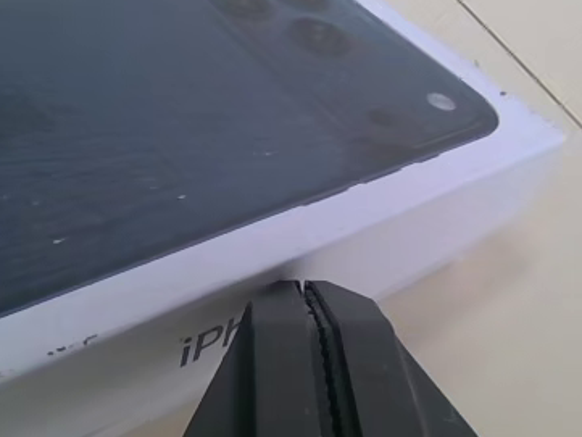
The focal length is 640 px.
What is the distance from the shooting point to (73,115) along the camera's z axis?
104 mm

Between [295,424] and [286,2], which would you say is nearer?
[295,424]

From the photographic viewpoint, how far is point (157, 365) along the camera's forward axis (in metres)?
0.094

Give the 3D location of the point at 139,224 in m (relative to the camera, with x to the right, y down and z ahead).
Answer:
(-0.022, 0.001, 0.091)

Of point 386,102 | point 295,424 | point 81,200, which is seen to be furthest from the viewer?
point 386,102

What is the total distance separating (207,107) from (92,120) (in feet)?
0.072

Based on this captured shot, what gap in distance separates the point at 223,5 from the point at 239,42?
1.6 cm

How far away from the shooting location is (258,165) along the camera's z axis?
10.9cm

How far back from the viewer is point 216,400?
0.225 ft

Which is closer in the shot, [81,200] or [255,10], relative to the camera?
[81,200]

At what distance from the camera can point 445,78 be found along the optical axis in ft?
0.502

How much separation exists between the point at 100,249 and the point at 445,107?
0.284ft

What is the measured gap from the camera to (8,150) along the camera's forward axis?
0.309 ft

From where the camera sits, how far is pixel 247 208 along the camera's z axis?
101mm

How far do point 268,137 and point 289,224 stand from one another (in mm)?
22

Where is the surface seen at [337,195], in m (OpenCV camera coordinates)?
(0.008, -0.004, 0.109)

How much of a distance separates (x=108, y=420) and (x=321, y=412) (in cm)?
4.6

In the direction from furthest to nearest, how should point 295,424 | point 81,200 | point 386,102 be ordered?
point 386,102 → point 81,200 → point 295,424

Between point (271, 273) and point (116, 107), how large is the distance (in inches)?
1.62

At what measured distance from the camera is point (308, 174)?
111 mm

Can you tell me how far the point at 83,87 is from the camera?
4.34 inches

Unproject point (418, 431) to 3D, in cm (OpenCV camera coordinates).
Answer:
(1.3, 2.1, 6.4)

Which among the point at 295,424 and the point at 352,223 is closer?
the point at 295,424
